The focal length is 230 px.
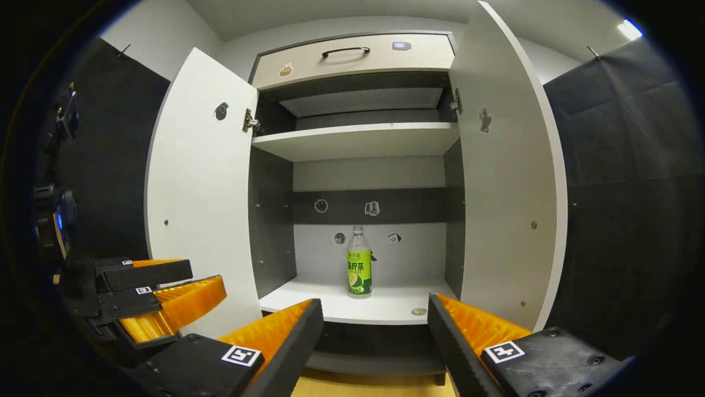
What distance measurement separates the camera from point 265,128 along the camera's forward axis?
537 mm

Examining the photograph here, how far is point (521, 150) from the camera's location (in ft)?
0.627

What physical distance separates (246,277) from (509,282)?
49.5 centimetres

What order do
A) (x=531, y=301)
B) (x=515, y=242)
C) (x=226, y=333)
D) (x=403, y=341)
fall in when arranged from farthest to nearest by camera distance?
(x=403, y=341)
(x=226, y=333)
(x=515, y=242)
(x=531, y=301)

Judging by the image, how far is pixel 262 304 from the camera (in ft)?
1.513

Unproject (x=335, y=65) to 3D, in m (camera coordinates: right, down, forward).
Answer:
(-0.047, -0.351, 0.446)

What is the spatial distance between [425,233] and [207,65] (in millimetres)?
721

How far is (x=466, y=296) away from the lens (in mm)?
348

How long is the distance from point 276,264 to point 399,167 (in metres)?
0.475

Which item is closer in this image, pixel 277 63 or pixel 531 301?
pixel 531 301

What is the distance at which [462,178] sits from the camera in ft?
1.456

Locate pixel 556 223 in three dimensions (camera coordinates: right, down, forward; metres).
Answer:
(0.175, 0.025, 0.136)

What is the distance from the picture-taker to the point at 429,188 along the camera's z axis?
2.074ft

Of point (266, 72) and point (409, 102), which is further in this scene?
point (409, 102)

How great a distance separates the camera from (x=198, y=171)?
33.0 cm

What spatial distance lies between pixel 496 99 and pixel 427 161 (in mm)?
415

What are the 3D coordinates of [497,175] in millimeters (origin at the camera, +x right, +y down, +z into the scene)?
(192, -35, 257)

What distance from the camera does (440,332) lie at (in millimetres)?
100

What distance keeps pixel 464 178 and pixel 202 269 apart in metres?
0.519

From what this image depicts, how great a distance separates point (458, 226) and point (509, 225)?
0.883 feet

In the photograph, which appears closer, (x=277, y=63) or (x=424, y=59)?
(x=424, y=59)

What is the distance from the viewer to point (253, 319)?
431 millimetres

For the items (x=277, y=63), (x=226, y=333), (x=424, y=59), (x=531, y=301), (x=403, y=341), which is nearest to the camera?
(x=531, y=301)
